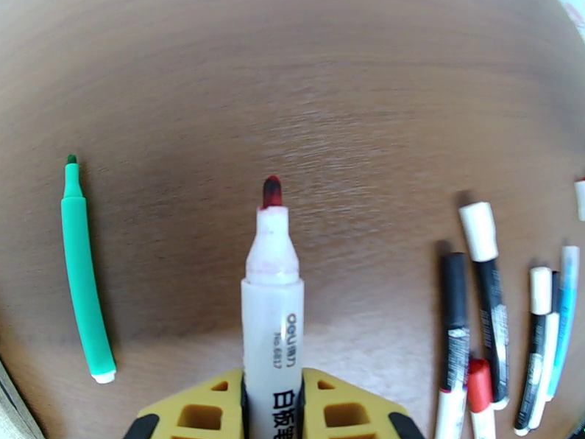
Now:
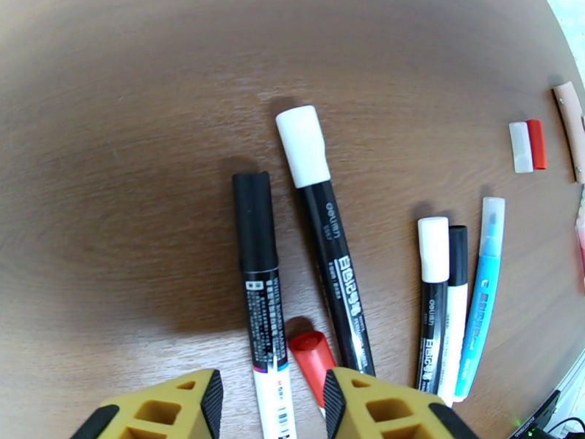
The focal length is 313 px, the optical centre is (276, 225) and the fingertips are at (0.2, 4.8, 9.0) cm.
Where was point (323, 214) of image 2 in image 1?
[491, 278]
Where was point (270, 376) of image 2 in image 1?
[455, 394]
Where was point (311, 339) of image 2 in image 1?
[477, 364]
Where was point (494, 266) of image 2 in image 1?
[570, 296]
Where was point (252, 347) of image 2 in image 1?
[446, 376]
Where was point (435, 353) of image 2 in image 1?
[538, 364]
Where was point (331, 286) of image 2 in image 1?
[493, 326]
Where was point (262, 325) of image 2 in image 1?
[457, 359]
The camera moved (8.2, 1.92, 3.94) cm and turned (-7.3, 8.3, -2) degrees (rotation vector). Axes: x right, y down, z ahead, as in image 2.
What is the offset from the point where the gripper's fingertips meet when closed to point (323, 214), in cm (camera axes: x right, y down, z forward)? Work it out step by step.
Same point in image 1: (491, 278)
Lens distortion: too large to triangulate
Estimated depth: about 12.2 cm
Right of the camera = (x - centre x) * depth / focal length = (323 - 276) * 12.2 / 313 = 1.8 cm
Down from the camera = (y - centre y) * depth / focal length = (214 - 225) * 12.2 / 313 = -0.4 cm
From the fingertips = (right, down, depth) - fingertips = (1.8, -0.4, 12.2) - (0.2, 4.8, 9.0) = (1.6, -5.2, 3.2) cm
Between the fingers? no
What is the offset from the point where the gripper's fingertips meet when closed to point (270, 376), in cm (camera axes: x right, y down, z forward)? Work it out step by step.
Same point in image 1: (455, 394)
Lens distortion: too large to triangulate
Estimated depth: about 11.9 cm
Right of the camera: about -0.2 cm
Down from the camera: about 6.3 cm
From the fingertips = (right, down, depth) - fingertips = (-0.2, 6.3, 11.9) - (0.2, 4.8, 9.0) = (-0.4, 1.5, 2.9) cm
Between the fingers? no
